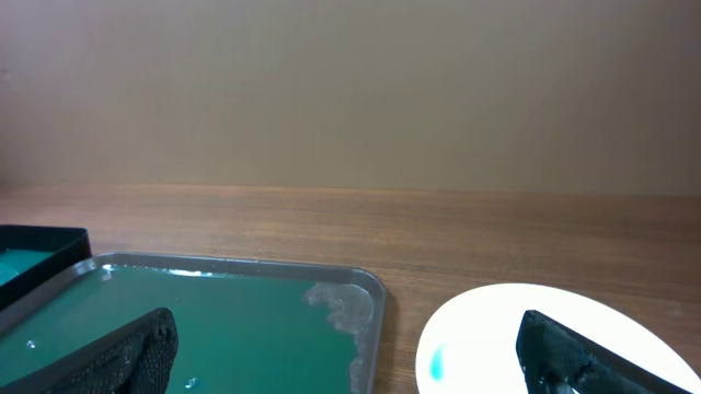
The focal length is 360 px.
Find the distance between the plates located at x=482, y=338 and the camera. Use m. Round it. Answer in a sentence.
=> From the lens, the plates located at x=482, y=338 are about 0.31 meters away.
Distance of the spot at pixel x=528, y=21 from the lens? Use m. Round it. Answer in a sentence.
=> From where the picture was taken, the spot at pixel x=528, y=21 is about 0.48 meters away.
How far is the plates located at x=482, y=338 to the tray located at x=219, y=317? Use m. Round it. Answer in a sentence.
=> A string stretched from the plates located at x=482, y=338 to the tray located at x=219, y=317 would measure 0.26 meters.
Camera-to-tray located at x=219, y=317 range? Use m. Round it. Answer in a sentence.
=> The tray located at x=219, y=317 has a depth from the camera of 0.36 meters.
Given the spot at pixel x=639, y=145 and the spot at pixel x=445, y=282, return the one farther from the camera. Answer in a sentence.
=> Of the spot at pixel x=639, y=145 and the spot at pixel x=445, y=282, the more distant from the viewpoint is the spot at pixel x=639, y=145.
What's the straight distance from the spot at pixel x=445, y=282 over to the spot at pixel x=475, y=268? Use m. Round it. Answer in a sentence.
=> A string stretched from the spot at pixel x=445, y=282 to the spot at pixel x=475, y=268 would measure 0.05 meters.
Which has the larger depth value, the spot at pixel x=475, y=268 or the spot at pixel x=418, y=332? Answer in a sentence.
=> Ranking the spot at pixel x=475, y=268 and the spot at pixel x=418, y=332 by depth, the farther comes out as the spot at pixel x=475, y=268.
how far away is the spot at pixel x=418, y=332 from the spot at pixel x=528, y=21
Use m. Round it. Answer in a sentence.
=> The distance of the spot at pixel x=528, y=21 from the spot at pixel x=418, y=332 is about 0.43 meters.
